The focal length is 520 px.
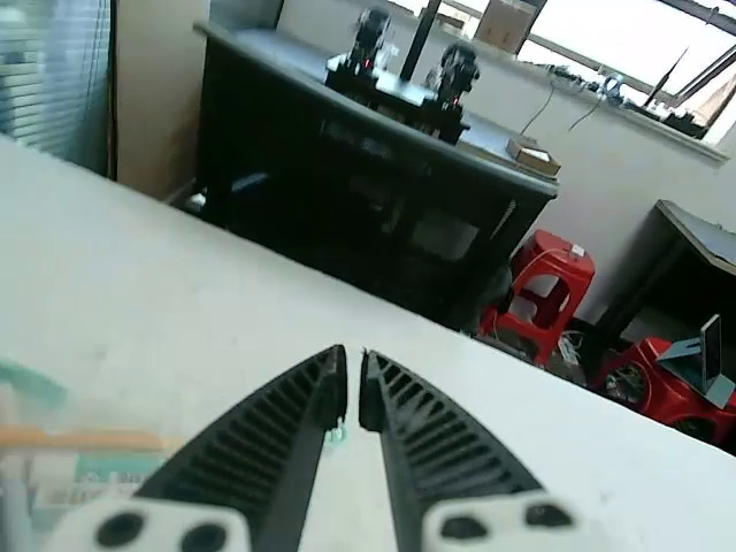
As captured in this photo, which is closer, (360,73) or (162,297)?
(162,297)

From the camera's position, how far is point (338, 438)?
0.396m

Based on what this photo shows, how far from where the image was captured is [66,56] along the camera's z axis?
978 mm

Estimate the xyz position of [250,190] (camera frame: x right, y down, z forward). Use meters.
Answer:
(-0.173, -0.115, 0.695)

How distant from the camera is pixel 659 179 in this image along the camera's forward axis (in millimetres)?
1943

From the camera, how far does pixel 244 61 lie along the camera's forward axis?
0.543 metres

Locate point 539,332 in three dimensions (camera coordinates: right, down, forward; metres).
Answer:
(0.581, 0.205, 1.878)

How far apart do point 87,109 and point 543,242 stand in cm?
143.5

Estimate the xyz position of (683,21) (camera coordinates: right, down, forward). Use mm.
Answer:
(1074, -901, 1828)

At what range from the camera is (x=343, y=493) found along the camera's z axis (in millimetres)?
357

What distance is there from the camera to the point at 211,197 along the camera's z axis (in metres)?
0.737

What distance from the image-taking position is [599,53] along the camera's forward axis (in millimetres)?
1935

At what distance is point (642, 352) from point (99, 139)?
4.913ft

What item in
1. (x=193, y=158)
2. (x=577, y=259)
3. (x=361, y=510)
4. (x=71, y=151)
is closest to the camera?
(x=361, y=510)

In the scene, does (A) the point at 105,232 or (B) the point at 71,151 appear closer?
(A) the point at 105,232

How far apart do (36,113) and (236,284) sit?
76.7 centimetres

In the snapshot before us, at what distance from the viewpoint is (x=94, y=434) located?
1.065 ft

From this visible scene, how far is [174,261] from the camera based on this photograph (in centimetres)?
50.2

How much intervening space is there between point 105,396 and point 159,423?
0.136 ft

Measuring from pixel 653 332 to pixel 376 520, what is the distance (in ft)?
6.335

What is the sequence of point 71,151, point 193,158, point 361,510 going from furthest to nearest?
point 193,158 > point 71,151 > point 361,510

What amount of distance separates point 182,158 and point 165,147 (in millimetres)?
106
